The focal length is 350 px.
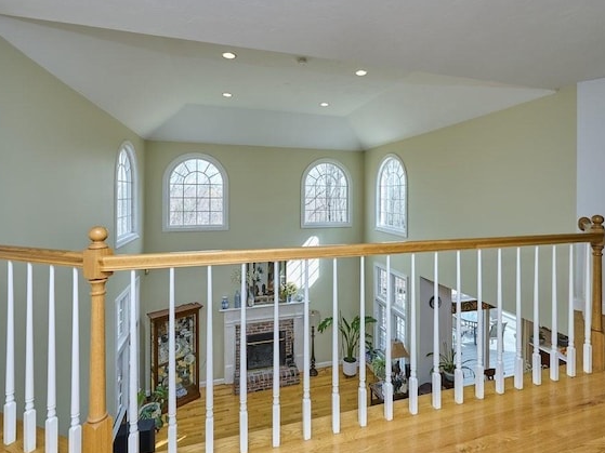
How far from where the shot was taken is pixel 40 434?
1.78 meters

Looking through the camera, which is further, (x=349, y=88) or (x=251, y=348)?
(x=251, y=348)

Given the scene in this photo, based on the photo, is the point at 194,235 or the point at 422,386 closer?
the point at 422,386

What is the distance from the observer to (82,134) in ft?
12.2

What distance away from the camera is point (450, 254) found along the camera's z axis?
16.9 feet

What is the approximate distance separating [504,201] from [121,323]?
226 inches

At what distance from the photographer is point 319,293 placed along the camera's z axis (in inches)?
307

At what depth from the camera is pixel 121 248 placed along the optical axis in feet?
17.2

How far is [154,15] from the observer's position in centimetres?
204

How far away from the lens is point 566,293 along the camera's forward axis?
3.61m

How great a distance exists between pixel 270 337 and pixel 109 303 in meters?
3.72

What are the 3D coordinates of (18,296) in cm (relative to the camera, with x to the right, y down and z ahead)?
(-195, 48, 251)

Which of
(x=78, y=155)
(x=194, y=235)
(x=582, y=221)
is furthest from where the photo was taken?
(x=194, y=235)

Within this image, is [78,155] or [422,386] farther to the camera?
[422,386]

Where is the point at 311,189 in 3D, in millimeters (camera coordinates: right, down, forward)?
(204, -840, 7864)

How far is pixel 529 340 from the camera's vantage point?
580 centimetres

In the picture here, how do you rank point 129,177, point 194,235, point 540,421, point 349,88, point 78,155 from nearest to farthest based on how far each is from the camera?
point 540,421 < point 78,155 < point 349,88 < point 129,177 < point 194,235

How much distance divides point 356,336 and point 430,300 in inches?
85.6

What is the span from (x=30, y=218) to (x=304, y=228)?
547 cm

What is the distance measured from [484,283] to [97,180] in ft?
16.5

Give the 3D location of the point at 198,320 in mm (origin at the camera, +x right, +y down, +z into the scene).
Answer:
(-2081, 1886, 7197)

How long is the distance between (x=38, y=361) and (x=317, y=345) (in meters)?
5.80

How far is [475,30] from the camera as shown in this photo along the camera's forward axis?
85.5 inches
